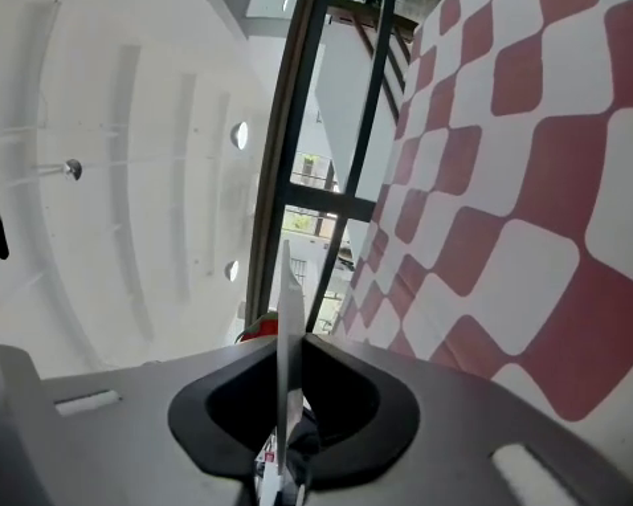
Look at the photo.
- Okay, the surface at (318, 196) versus the surface at (450, 248): which one's closer to the camera?
- For the surface at (318, 196) versus the surface at (450, 248), closer to the camera is the surface at (450, 248).
- Please report the distance between the lens and the surface at (453, 180). Answer in millimetres.
- The camera sees the surface at (453, 180) at a depth of 208 mm.
- I'd like the distance from the camera to the surface at (425, 270). Answer in millimetres.
- The depth of the surface at (425, 270) is 244 mm.
- what depth is the surface at (472, 119) at
Answer in millimetres.
- The distance from the camera to the surface at (472, 119) is 171 mm.
- Length of the straight line joining the surface at (375, 301) and the surface at (472, 119), in millimetres?
- The actual distance between the surface at (375, 301) and the surface at (472, 119) is close to 317 mm.
- If you measured straight from the surface at (450, 248) to the surface at (453, 180) with a ruler, what would you get, in millimetres?
- The distance of the surface at (450, 248) from the surface at (453, 180) is about 82 mm.
- Figure out whether the surface at (375, 301) or the surface at (461, 98) is nearer the camera.
- Between the surface at (375, 301) and the surface at (461, 98), the nearer to the camera turns out to be the surface at (461, 98).
